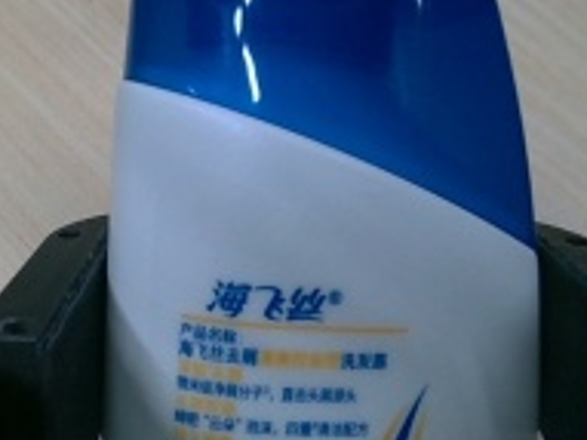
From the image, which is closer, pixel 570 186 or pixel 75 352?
pixel 75 352

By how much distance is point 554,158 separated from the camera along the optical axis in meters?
0.18

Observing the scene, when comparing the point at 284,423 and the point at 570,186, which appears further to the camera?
the point at 570,186

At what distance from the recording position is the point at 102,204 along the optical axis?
0.559ft

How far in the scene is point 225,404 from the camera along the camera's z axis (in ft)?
0.24

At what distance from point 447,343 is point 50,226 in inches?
4.77

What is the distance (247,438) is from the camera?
0.07 meters

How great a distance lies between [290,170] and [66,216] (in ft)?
0.36

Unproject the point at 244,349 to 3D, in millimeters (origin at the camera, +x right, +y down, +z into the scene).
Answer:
(-6, 14, 74)

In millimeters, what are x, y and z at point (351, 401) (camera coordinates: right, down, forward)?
(6, 20, 74)

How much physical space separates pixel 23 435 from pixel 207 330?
22 millimetres

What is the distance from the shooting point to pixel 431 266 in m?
0.08

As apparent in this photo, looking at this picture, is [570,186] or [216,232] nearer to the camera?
[216,232]

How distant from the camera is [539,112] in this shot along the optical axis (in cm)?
18.6

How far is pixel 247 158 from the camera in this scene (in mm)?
75

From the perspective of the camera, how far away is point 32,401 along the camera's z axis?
0.222 ft

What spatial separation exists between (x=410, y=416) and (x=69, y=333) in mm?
39

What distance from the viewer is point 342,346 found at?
74mm

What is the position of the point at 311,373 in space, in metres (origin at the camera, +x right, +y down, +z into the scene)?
(0.002, 0.017, 0.073)
